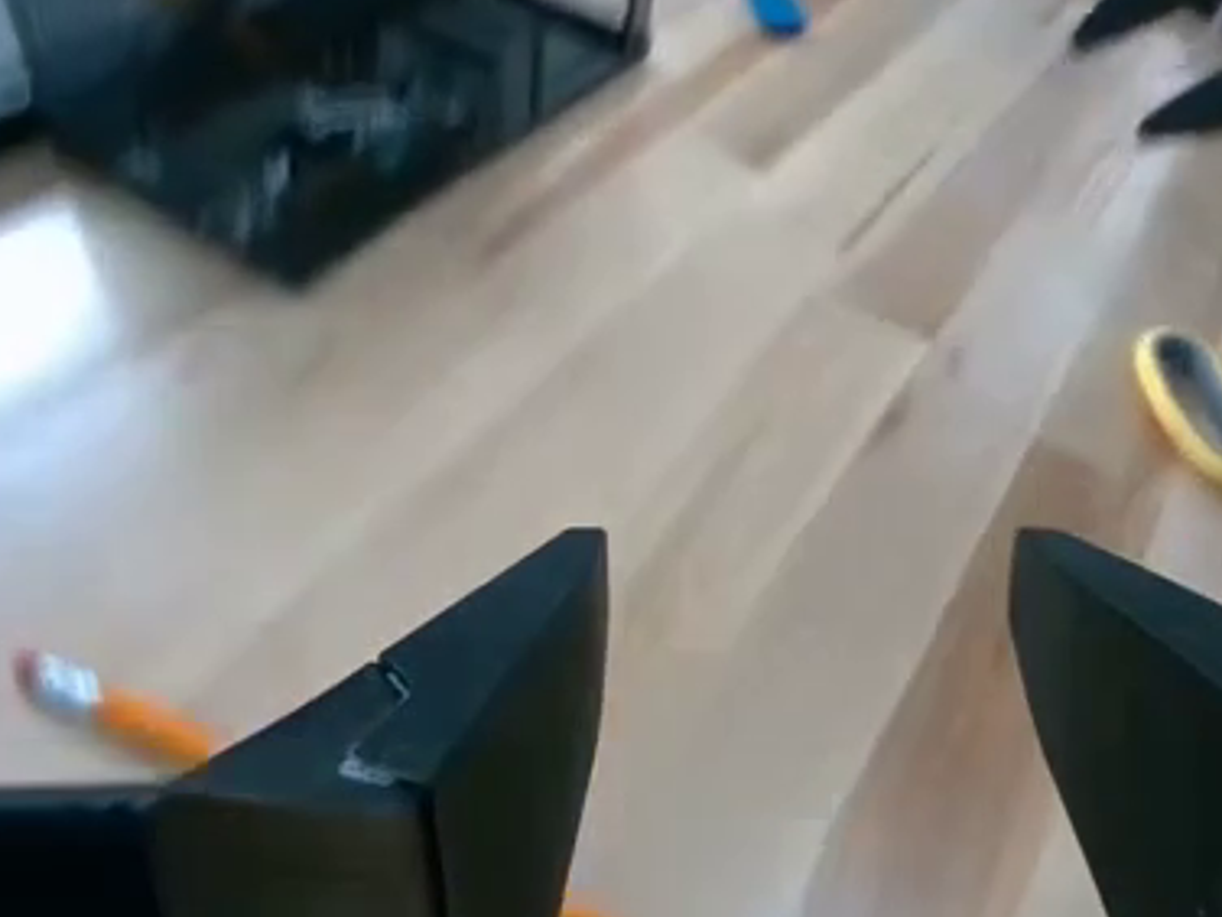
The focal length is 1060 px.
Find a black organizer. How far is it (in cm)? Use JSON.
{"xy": [290, 60], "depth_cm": 35.0}
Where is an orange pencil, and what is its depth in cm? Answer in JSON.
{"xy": [147, 726], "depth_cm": 22.4}
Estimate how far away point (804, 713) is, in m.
0.256
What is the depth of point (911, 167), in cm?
43.2
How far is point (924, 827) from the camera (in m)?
0.242
